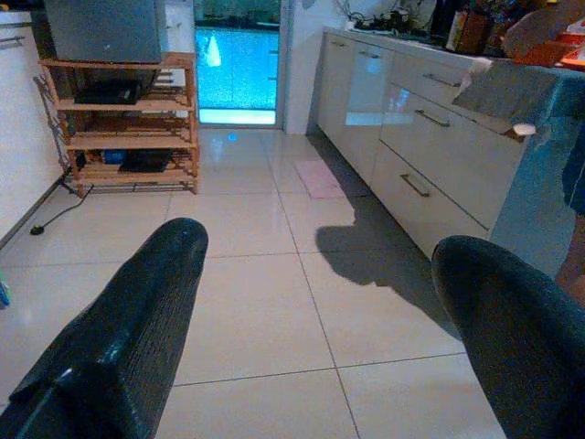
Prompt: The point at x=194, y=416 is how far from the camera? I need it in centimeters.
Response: ~82.6 cm

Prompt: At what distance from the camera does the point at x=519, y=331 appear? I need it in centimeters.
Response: ~7.2 cm

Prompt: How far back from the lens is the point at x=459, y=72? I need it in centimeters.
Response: ~106.8 cm

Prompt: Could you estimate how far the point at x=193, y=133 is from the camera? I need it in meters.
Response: ~1.565 m

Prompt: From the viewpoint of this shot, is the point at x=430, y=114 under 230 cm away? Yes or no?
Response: yes

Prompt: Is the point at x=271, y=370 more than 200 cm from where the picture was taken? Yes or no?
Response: no

